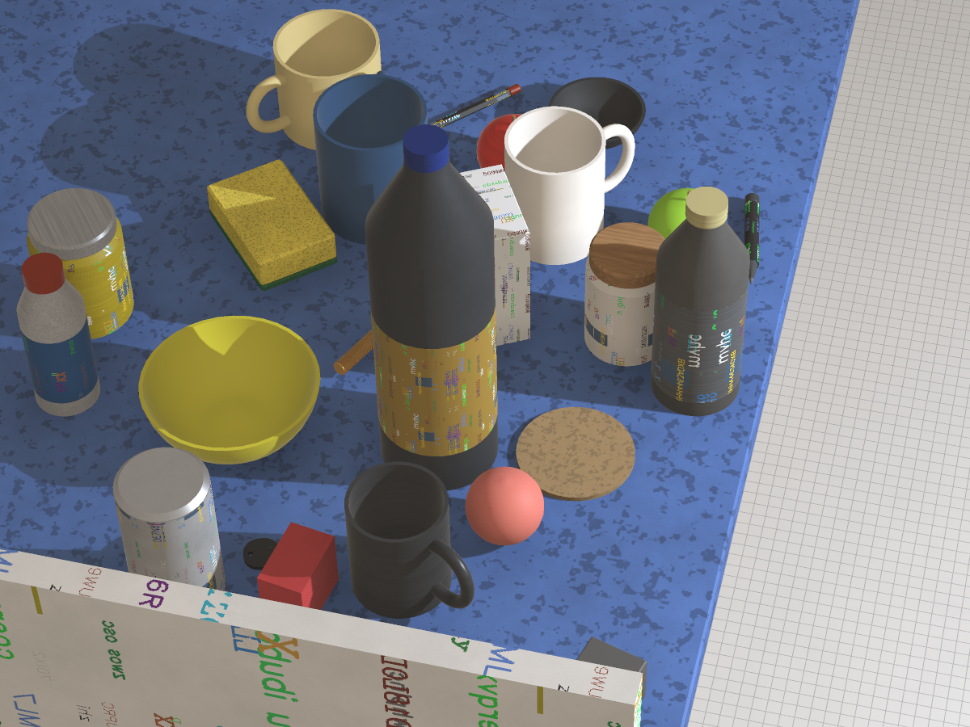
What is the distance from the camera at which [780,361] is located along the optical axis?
115.93 inches

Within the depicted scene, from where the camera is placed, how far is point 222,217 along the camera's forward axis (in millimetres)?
2044

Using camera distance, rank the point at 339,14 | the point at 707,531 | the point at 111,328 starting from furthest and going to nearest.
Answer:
the point at 339,14, the point at 111,328, the point at 707,531

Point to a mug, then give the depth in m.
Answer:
[361,124], 2.070 m

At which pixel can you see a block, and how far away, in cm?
[301,569], 176.9 cm

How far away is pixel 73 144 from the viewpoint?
213.7 cm

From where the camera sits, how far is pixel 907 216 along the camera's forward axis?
3.10 metres

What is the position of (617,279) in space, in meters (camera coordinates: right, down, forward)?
(0.098, -0.062, 1.886)

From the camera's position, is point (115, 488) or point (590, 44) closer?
point (115, 488)

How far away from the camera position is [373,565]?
1761 millimetres

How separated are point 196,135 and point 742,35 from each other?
481mm

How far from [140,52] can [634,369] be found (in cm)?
56.0

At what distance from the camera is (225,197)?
2045 millimetres

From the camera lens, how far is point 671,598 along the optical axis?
180.8 centimetres

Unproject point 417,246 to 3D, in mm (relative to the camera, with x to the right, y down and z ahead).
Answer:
(-45, -78, 1701)

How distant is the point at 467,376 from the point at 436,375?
25mm

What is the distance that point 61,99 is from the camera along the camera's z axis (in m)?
2.18

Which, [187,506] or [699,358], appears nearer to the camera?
[187,506]

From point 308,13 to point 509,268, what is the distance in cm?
34.5
